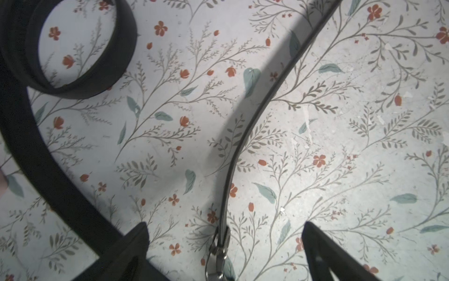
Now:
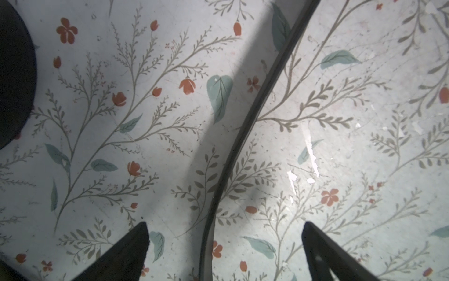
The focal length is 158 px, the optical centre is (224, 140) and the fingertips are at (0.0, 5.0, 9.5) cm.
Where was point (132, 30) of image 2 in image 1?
[202, 33]
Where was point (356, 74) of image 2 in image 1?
[341, 79]
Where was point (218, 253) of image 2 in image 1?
[233, 193]
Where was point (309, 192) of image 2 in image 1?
[304, 155]
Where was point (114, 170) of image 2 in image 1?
[170, 121]
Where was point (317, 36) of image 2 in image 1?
[317, 53]
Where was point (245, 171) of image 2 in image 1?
[261, 133]
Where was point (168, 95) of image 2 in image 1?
[217, 75]
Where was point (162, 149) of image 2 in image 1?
[206, 111]
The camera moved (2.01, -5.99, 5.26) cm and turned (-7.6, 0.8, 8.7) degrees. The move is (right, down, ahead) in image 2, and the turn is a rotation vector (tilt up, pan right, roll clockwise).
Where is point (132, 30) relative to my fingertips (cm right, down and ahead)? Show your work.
Same point in image 1: (202, 33)
Lens distortion: small
Without the rotation = (202, 33) rotated by (7.6, -0.8, -8.7) degrees = (178, 4)
Shift in x = 178 - 132 = 46 px
Pixels from centre = 178 - 224 = -46 px
Depth = (focal length * move right - pixels from centre * move ahead) / shift = (158 * 2.01 - (-46) * 5.26) / 46 = (317.58 - (-241.96)) / 46 = 559.54 / 46 = 12.2 cm
Right of the camera ~ -7.1 cm
Down from the camera ~ -8.0 cm
Offset = (right, down, depth) - fingertips = (-7.1, -8.0, 12.2) - (0.0, 5.0, 9.5) = (-7.1, -13.0, 2.7) cm
Is that point where the fingertips would close? no
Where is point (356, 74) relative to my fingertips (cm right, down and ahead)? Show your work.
Same point in image 1: (341, 79)
Lens distortion: small
Without the rotation = (341, 79) rotated by (7.6, -0.8, -8.7) degrees = (333, 36)
Shift in y = 36 - 74 = -38 px
Pixels from centre = 36 - 140 = -104 px
Depth = (focal length * move down - pixels from centre * move ahead) / shift = (158 * (-5.99) - (-104) * 5.26) / (-38) = (-946.42 - (-547.04)) / (-38) = -399.38 / (-38) = 10.5 cm
Right of the camera ~ 8.8 cm
Down from the camera ~ -4.2 cm
Offset = (right, down, depth) - fingertips = (8.8, -4.2, 10.5) - (0.0, 5.0, 9.5) = (8.8, -9.2, 1.0) cm
Is that point where the fingertips would close? no
